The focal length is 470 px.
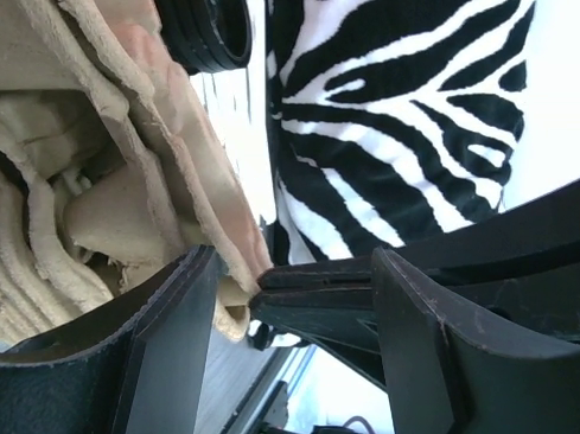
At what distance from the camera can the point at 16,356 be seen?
0.212ft

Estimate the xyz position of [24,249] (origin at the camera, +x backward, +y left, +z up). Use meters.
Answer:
(-0.156, 0.088, -0.011)

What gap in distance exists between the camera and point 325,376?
35.12 inches

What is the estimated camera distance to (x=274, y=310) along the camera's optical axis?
6.49 inches

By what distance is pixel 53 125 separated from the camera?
0.15 m

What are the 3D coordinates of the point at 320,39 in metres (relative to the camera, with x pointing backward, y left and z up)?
(-0.491, -0.033, 0.190)

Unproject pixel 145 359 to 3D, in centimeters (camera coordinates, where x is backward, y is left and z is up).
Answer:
(-8.4, 2.6, -2.5)

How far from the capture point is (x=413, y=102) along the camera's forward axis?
50.5 cm

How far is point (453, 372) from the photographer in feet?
0.24

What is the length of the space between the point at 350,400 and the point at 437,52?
667mm

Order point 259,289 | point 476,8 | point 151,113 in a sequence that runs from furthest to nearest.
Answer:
point 476,8
point 259,289
point 151,113

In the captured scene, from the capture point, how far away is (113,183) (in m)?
0.15

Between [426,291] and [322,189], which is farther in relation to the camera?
[322,189]

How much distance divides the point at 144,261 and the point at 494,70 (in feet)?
1.60

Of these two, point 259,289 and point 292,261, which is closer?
point 259,289

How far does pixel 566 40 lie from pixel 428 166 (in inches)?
10.30

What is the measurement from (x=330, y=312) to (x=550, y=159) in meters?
0.59

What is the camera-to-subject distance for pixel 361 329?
16.3cm

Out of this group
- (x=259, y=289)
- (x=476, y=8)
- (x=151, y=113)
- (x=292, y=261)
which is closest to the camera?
(x=151, y=113)

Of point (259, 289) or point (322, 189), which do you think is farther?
point (322, 189)

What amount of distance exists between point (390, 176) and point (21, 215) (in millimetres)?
422

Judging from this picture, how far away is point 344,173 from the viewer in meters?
0.52
